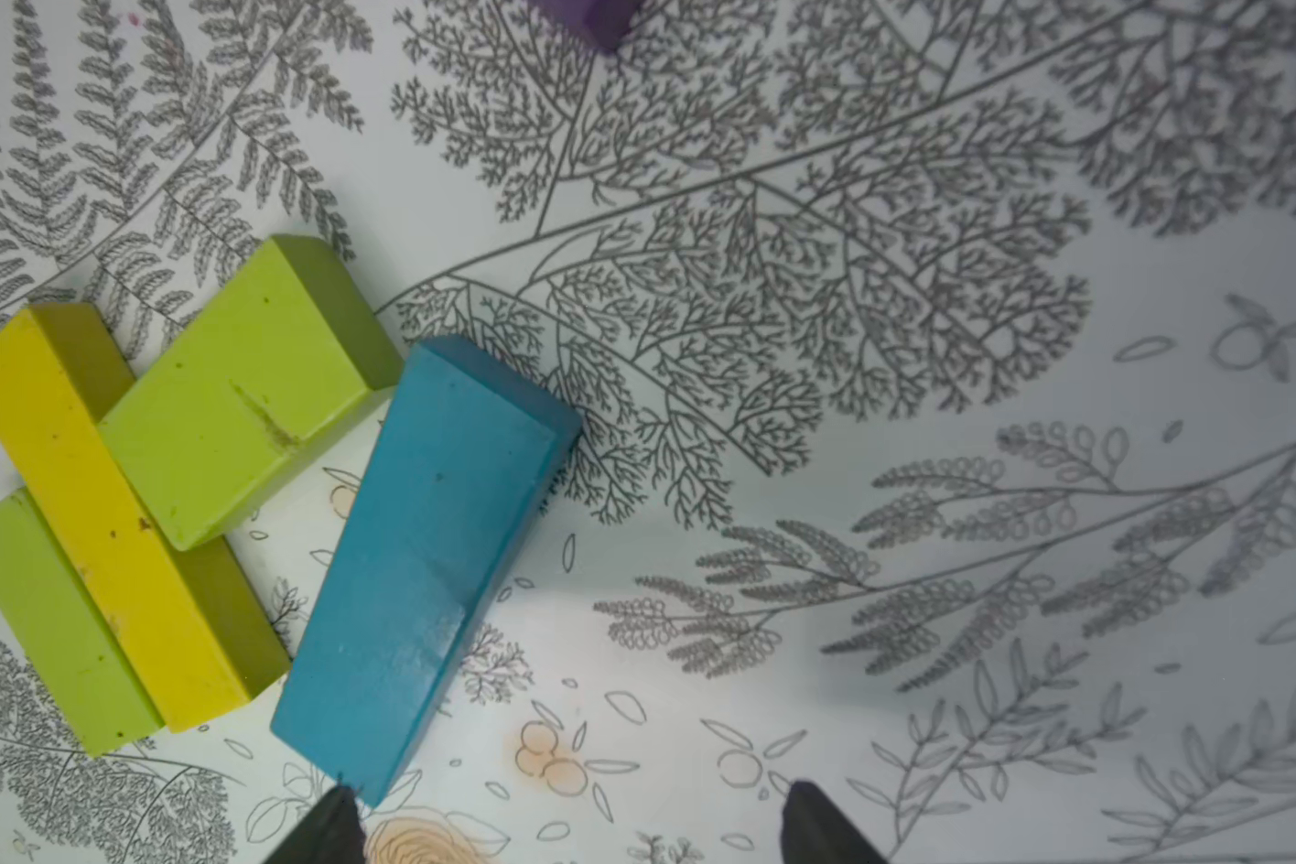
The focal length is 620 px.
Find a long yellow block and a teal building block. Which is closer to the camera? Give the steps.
Long yellow block: pixel (51, 377), depth ≈ 12.8 cm
Teal building block: pixel (478, 434), depth ≈ 10.3 cm
Compare the depths: 10.3 < 12.8
Closer: teal building block
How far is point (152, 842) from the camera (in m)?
0.178
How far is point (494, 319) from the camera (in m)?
0.112
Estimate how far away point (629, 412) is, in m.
0.109
